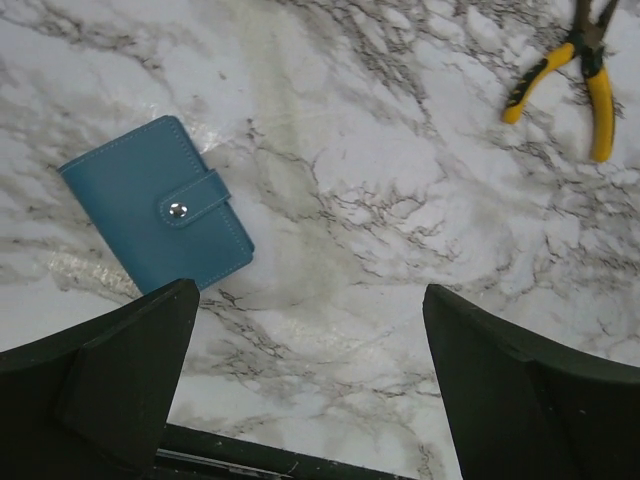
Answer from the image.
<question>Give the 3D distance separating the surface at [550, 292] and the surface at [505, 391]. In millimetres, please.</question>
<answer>It comes to 329 mm.</answer>
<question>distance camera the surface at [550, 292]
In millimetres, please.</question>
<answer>361 mm from the camera.</answer>
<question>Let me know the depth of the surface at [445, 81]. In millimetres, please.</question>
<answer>It's roughly 304 mm from the lens.</answer>
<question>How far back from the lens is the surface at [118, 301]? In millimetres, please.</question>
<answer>About 259 mm.</answer>
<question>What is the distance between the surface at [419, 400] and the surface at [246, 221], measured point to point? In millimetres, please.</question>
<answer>Straight line: 213 mm.</answer>
